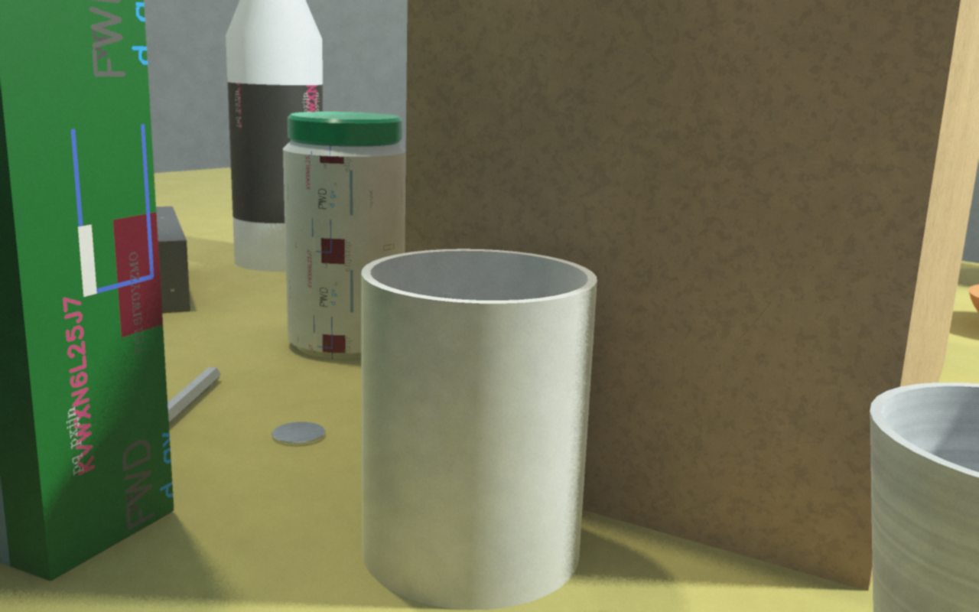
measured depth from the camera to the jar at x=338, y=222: 0.531 m
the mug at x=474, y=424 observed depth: 0.295 m
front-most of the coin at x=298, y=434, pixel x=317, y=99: the coin at x=298, y=434
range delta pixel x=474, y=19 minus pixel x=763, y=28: 0.052 m
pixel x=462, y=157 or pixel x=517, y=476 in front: pixel x=517, y=476
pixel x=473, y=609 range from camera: 0.312 m
